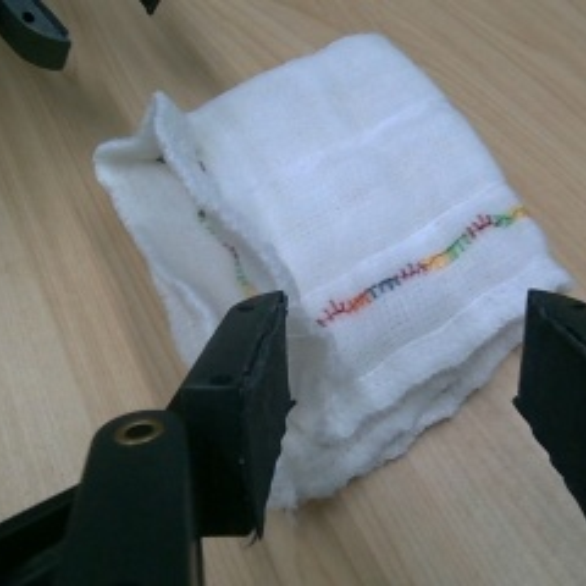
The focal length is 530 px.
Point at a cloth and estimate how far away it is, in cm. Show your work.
Location: (321, 189)
Edge pixels: (173, 337), (487, 152)
Span in pixels = √((487 − 173)² + (337 − 152)²) = 364 px
Actual span ≈ 12.1 cm
Depth = focal length × actual span / span in pixels = 530 × 12.1 / 364 = 17.6 cm
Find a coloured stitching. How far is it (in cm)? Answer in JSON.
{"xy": [347, 306], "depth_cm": 16.3}
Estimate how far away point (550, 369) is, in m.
0.09
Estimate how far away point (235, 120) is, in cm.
19.3
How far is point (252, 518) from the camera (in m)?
0.07
